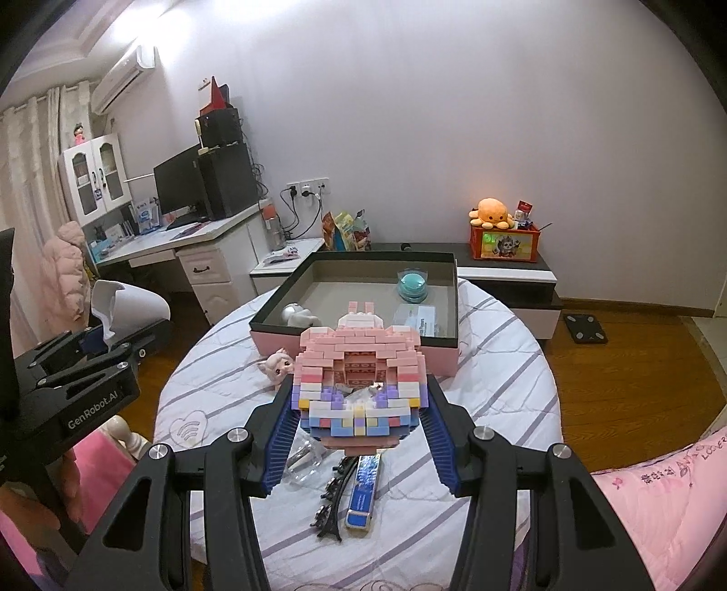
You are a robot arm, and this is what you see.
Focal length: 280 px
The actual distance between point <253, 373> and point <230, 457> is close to 33 cm.
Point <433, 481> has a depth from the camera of 22 cm.
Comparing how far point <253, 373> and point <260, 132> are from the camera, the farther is point <260, 132>.
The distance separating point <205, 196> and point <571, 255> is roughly 201 cm.
